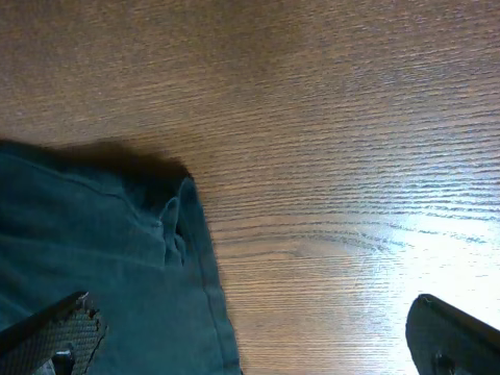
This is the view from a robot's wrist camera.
The dark garment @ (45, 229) — how far ahead of the fingertips along the approach axis (mm)? Tell me briefly. Around 108 millimetres forward.
Is the dark garment to the gripper's left or to its right? Tell me briefly. Should be left.
